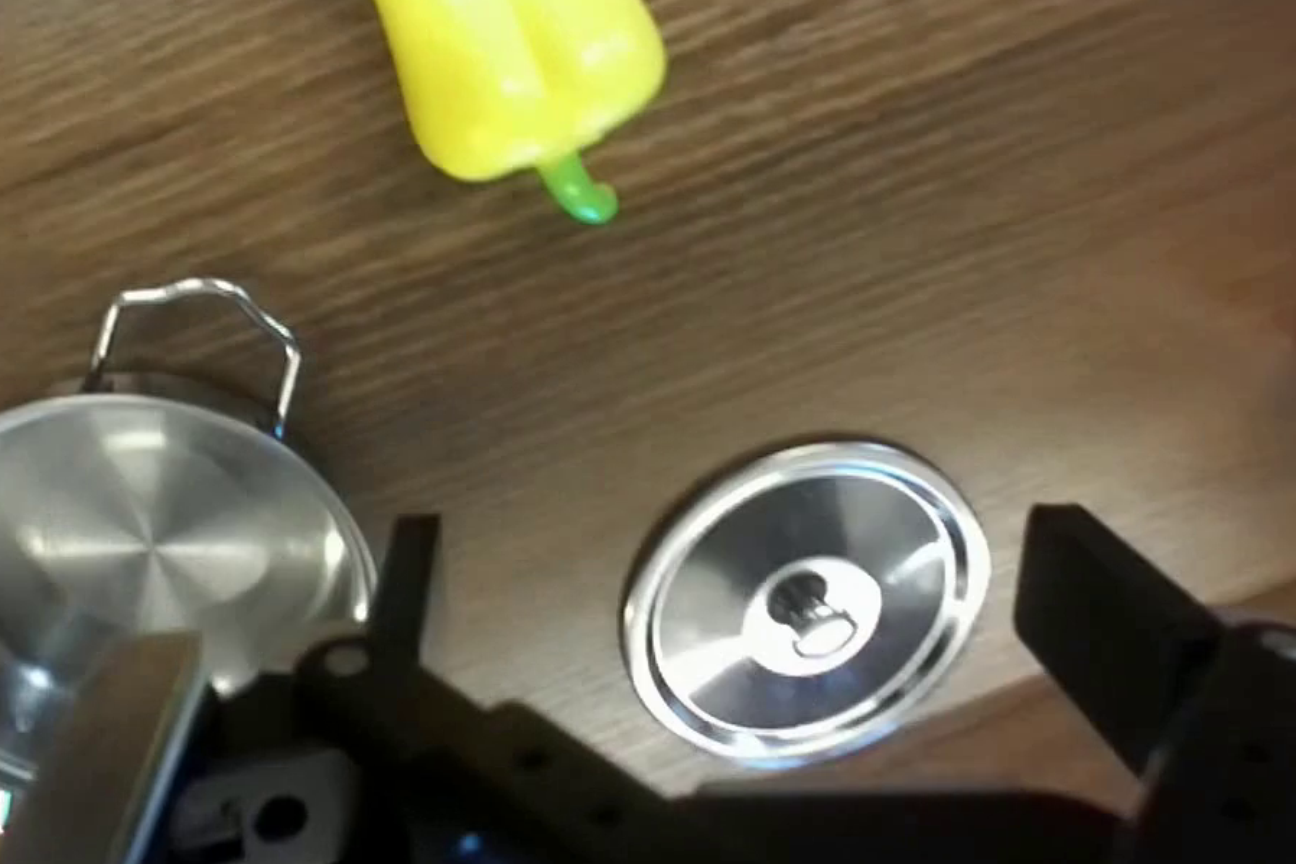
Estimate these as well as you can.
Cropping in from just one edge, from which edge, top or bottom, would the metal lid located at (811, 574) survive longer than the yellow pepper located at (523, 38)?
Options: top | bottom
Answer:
top
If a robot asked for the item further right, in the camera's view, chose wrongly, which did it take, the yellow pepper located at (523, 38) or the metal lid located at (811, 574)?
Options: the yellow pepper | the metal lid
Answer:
the yellow pepper
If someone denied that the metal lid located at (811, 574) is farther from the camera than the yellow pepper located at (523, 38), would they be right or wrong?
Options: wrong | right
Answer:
wrong
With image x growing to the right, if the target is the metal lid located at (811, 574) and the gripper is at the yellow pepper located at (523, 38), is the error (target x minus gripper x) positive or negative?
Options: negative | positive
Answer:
positive
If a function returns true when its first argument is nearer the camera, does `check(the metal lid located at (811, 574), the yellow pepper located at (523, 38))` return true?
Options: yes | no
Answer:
no
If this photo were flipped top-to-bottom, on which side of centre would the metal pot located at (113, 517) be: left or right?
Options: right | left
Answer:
left
